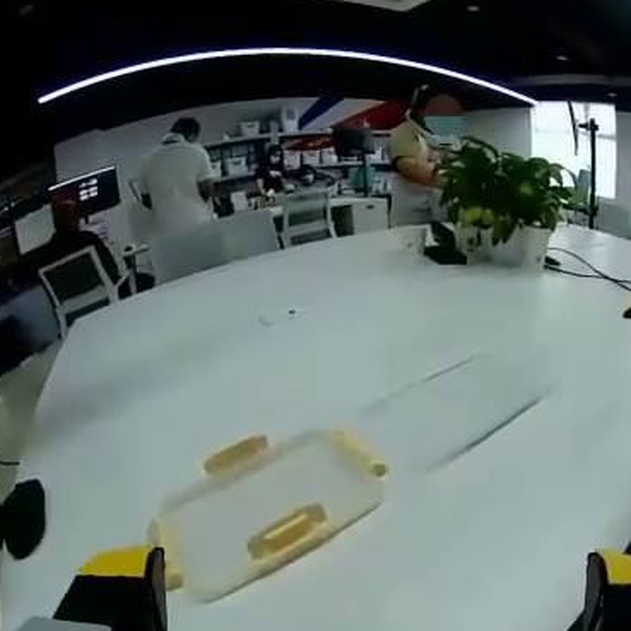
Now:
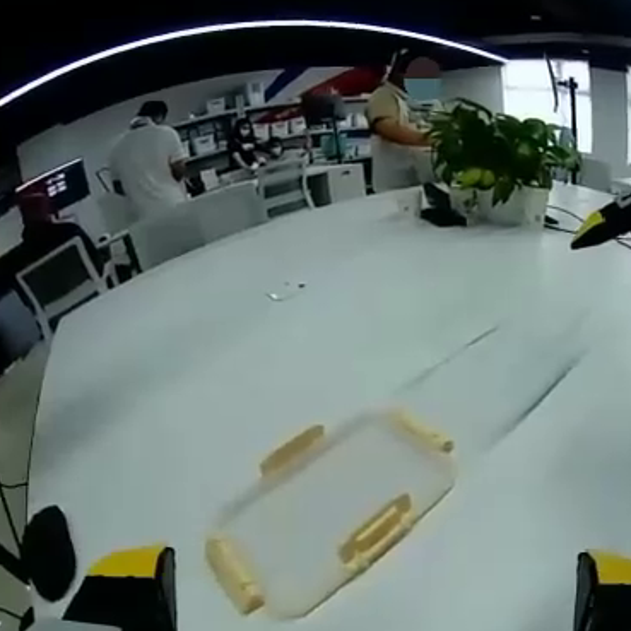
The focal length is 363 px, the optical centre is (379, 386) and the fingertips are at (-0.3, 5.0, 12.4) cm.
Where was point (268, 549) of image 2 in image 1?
[199, 539]
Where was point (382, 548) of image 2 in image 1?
[296, 550]
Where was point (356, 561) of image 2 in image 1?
[267, 559]
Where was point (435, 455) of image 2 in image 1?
[367, 477]
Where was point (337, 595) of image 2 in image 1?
[250, 587]
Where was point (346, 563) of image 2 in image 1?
[256, 559]
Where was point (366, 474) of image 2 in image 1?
[300, 485]
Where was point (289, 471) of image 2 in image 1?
[237, 474]
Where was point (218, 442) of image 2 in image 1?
[182, 443]
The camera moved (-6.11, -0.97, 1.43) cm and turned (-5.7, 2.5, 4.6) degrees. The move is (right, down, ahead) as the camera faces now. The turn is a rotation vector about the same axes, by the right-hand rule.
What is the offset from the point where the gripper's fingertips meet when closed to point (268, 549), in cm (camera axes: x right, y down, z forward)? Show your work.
Match in image 1: (199, 539)
Lens distortion: too large to triangulate
Estimated depth ≈ 22.9 cm
Right of the camera ≈ -7.8 cm
Down from the camera ≈ 11.5 cm
From the fingertips = (right, down, depth) - fingertips = (-7.8, 11.5, 22.9) - (-0.3, 5.0, 12.4) = (-7.5, 6.5, 10.5) cm
Between the fingers? no
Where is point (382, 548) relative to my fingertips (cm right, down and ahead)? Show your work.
Match in image 1: (296, 550)
Lens distortion: too large to triangulate
Estimated depth ≈ 21.8 cm
Right of the camera ≈ 0.2 cm
Down from the camera ≈ 10.4 cm
From the fingertips = (right, down, depth) - fingertips = (0.2, 10.4, 21.8) - (-0.3, 5.0, 12.4) = (0.5, 5.4, 9.4) cm
Between the fingers? no
